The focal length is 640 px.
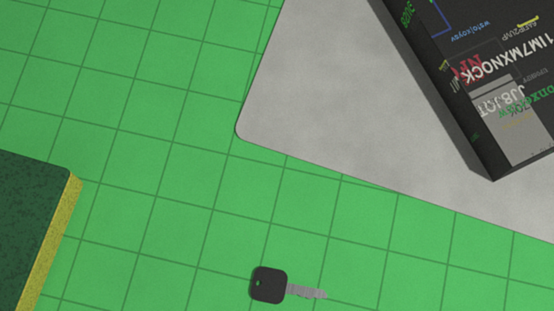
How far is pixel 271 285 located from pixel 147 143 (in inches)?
5.70

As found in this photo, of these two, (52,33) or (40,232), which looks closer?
(40,232)

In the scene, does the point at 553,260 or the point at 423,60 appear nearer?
the point at 553,260

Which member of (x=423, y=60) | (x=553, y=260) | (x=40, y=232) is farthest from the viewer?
(x=423, y=60)

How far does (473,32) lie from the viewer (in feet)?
1.546

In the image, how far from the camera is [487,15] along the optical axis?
47.5 cm

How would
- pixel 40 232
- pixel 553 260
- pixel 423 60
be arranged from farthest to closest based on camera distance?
pixel 423 60, pixel 553 260, pixel 40 232

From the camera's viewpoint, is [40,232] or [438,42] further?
[438,42]

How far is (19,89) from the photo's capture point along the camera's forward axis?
50.3 centimetres

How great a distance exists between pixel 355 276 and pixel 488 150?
0.133 m

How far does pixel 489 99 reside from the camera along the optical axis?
0.456 meters

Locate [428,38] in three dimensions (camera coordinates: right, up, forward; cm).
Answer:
(11.3, 8.7, 47.4)

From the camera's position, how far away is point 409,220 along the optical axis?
0.473m

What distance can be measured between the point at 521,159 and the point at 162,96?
272 millimetres

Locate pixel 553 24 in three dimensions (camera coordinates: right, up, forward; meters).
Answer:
(0.206, 0.098, 0.474)

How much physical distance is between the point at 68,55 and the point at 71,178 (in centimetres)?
11.6

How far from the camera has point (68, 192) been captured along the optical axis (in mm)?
455

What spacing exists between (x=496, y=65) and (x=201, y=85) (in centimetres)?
22.4

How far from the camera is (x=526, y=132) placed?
0.448 m

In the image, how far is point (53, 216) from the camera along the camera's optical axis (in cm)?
44.2

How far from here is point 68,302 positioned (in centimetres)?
45.5

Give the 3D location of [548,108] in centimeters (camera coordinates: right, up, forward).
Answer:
(19.4, 3.3, 45.4)

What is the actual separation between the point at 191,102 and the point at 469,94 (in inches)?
8.29
